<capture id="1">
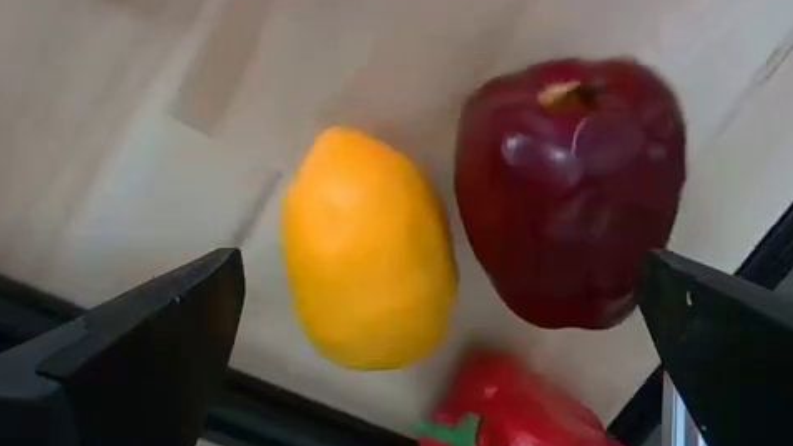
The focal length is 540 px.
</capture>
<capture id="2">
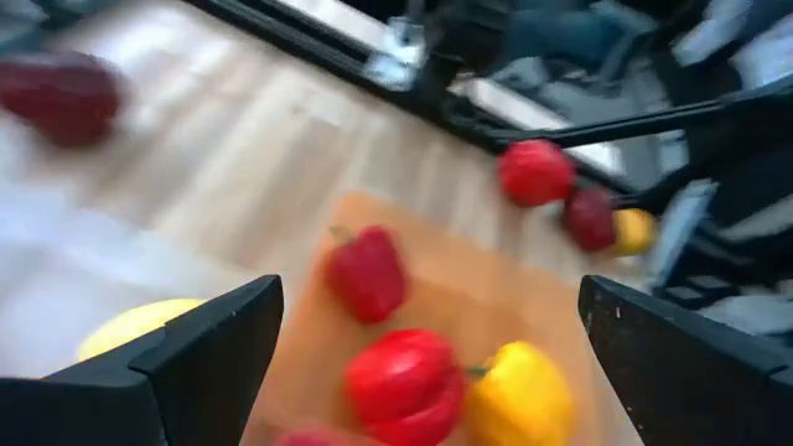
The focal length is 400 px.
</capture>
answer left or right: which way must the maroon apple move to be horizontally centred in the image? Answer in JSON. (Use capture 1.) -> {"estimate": "left"}
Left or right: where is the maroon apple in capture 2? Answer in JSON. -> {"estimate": "right"}
